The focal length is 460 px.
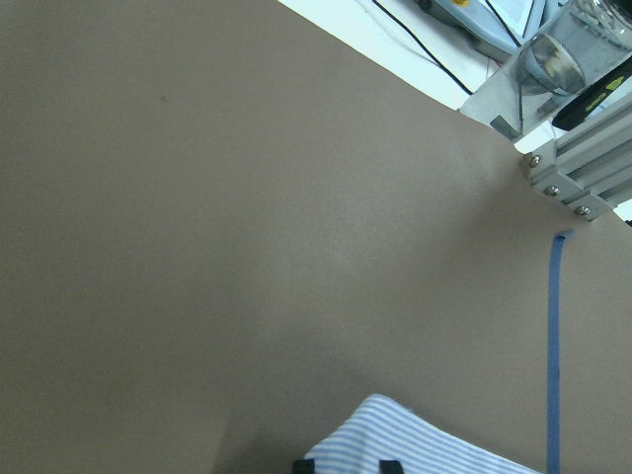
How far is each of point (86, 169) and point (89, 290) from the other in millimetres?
57

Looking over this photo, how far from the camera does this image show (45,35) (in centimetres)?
22.3

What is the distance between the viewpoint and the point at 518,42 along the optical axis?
57.3 centimetres

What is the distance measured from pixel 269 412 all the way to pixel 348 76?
0.218 metres

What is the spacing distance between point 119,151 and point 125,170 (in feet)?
0.033

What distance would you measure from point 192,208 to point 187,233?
0.014 meters

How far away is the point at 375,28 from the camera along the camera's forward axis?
1.696 feet

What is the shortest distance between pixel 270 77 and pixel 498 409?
23.5cm

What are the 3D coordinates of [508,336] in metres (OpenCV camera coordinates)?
(0.118, 0.060, 0.284)

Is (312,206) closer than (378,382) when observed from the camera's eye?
No

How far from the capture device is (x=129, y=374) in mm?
185

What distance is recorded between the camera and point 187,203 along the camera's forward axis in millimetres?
223

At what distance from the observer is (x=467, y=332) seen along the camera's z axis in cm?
27.1

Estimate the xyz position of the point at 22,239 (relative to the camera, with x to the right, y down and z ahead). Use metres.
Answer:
(-0.119, 0.000, 0.186)

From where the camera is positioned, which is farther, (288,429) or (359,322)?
(359,322)

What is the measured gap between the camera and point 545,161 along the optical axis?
33.6cm

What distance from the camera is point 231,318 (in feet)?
0.695

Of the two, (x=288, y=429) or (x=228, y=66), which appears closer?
(x=288, y=429)

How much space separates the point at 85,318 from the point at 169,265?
0.041 metres

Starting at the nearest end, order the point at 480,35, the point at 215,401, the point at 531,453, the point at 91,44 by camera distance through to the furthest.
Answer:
the point at 215,401 → the point at 91,44 → the point at 531,453 → the point at 480,35

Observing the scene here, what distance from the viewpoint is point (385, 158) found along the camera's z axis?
295 mm

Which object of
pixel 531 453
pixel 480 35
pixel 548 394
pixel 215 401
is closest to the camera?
pixel 215 401

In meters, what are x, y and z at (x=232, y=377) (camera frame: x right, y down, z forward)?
(-0.037, 0.061, 0.202)
